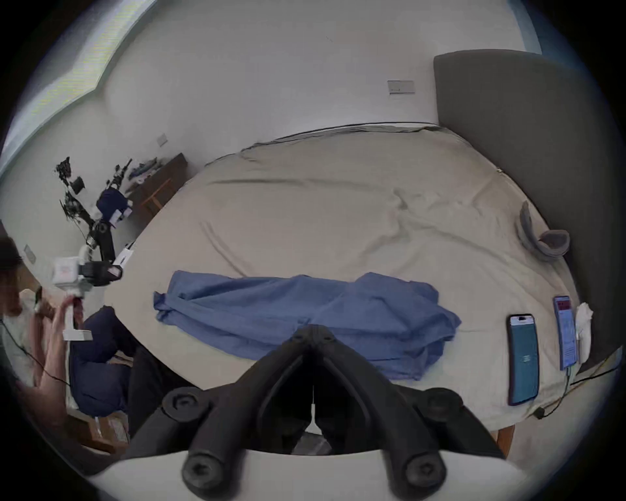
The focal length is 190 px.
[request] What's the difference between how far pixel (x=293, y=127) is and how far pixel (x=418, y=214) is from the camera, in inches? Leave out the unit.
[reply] 31.3
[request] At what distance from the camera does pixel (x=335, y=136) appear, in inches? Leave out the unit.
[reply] 37.4
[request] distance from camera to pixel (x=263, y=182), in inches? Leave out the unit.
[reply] 28.4
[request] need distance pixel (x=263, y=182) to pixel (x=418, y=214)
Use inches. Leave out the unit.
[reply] 23.5
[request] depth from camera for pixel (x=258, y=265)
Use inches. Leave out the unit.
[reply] 16.5
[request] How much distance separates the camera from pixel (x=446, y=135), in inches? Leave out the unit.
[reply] 27.8
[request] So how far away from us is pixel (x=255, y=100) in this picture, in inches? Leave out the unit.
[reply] 40.8
